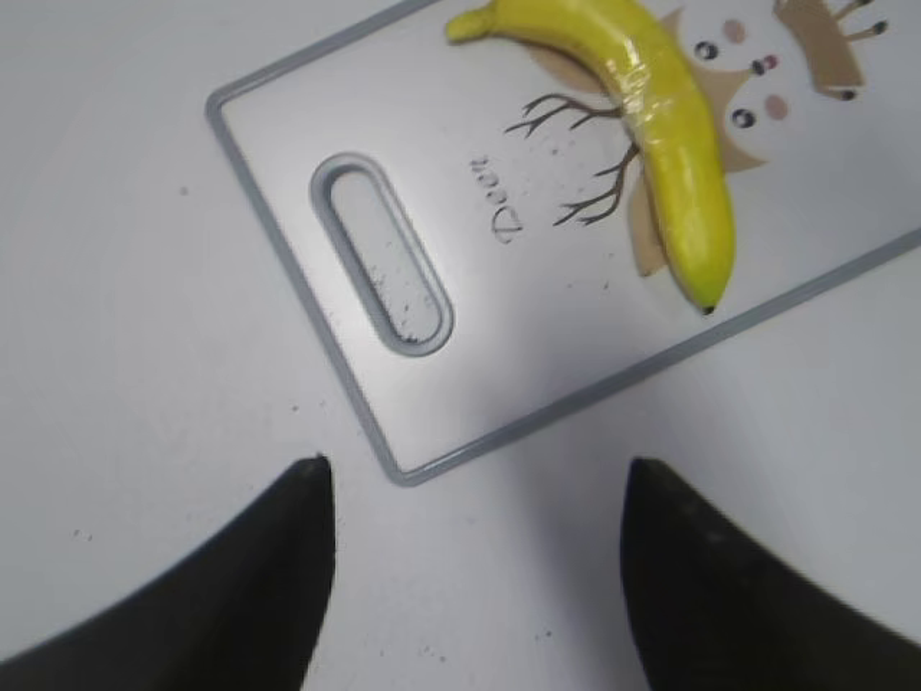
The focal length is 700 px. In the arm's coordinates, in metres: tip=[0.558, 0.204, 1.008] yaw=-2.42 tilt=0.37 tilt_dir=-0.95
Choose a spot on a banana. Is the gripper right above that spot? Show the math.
Banana: at (612, 36)
Going straight down, the gripper lands at: (453, 393)
Error right in the picture ≈ 0.070 m
Error up in the picture ≈ 0.164 m
Picture right, in the arm's axes = (cos(yaw), sin(yaw)) = (cos(-2.42), sin(-2.42)) = (-0.751, -0.661)
Picture up, in the arm's axes = (-sin(yaw), cos(yaw)) = (0.661, -0.751)
Move = error right * picture right + error up * picture up = 0.070 * (-0.751, -0.661) + 0.164 * (0.661, -0.751) = (0.056, -0.169) m
New position = tip + move = (0.558, 0.204) + (0.056, -0.169) = (0.614, 0.035) m
Length of the move = sqrt(0.056^2 + (-0.169)^2) = 0.178 m
Lined up (within 0.02 m)? 0.178 >= 0.02, so no
